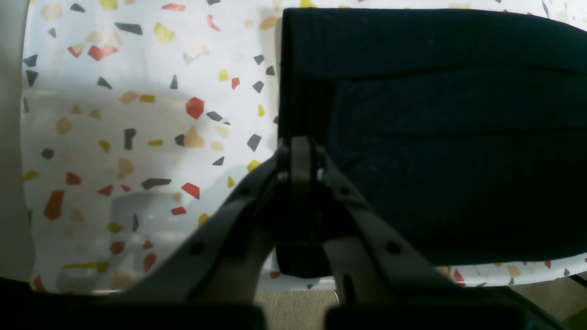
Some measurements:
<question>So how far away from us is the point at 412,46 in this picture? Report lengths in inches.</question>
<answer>7 inches</answer>
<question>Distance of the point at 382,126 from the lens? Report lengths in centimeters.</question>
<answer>18 centimeters</answer>
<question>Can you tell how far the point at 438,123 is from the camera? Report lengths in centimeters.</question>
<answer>19 centimeters</answer>
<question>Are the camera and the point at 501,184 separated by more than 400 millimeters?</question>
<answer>no</answer>
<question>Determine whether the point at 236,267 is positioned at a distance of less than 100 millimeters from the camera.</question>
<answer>yes</answer>
